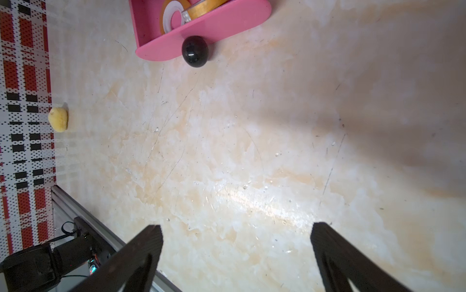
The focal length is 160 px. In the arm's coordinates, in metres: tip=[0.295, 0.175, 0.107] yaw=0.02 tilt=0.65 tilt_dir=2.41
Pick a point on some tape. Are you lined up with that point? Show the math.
Tape: at (165, 23)
Spot straight below the gripper: (277, 190)
Offset right in the image ≈ -0.146 m
Offset up in the image ≈ 0.196 m
Image right, in the arm's axes = (cos(yaw), sin(yaw)) = (cos(0.02), sin(0.02)) = (1.000, 0.020)
Image up, in the arm's axes = (-sin(yaw), cos(yaw)) = (-0.020, 1.000)
Move = offset right * image right + offset up * image up = -0.146 * (1.000, 0.020) + 0.196 * (-0.020, 1.000) = (-0.150, 0.193) m
Goal = tip + move = (0.295, 0.175) + (-0.150, 0.193) = (0.145, 0.368) m
Distance to move = sqrt((-0.150)^2 + 0.193^2) = 0.244 m
Lined up (within 0.02 m)? 0.244 >= 0.02, so no
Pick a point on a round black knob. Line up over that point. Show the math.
Round black knob: at (195, 49)
Spot straight below the gripper: (277, 190)
Offset right in the image ≈ -0.082 m
Offset up in the image ≈ 0.144 m
Image right, in the arm's axes = (cos(yaw), sin(yaw)) = (cos(0.02), sin(0.02)) = (1.000, 0.020)
Image up, in the arm's axes = (-sin(yaw), cos(yaw)) = (-0.020, 1.000)
Move = offset right * image right + offset up * image up = -0.082 * (1.000, 0.020) + 0.144 * (-0.020, 1.000) = (-0.085, 0.142) m
Goal = tip + move = (0.295, 0.175) + (-0.085, 0.142) = (0.210, 0.317) m
Distance to move = sqrt((-0.085)^2 + 0.142^2) = 0.165 m
Lined up to begin with (within 0.02 m)? 0.165 >= 0.02, so no
